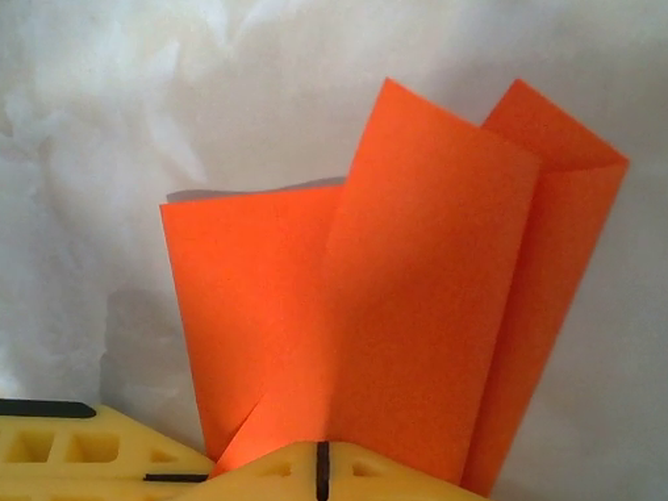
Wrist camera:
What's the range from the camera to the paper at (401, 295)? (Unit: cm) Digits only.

7.7

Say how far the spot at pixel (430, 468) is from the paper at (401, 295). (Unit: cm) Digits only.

2.8

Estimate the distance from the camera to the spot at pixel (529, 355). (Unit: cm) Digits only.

6.9

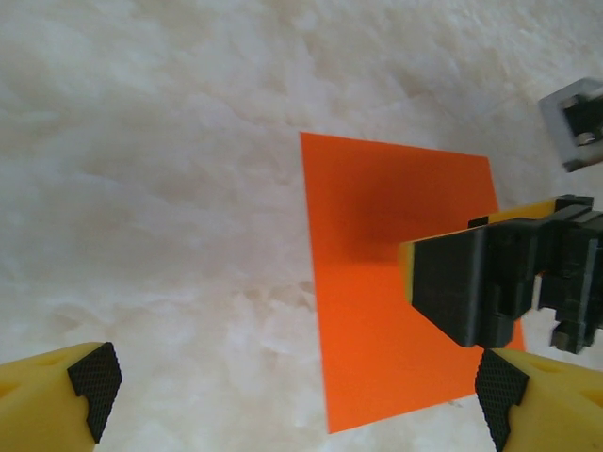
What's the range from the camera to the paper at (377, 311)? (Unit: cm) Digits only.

25.5

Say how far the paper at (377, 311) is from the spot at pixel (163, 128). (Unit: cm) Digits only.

18.1

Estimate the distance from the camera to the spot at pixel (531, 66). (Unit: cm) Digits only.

41.3

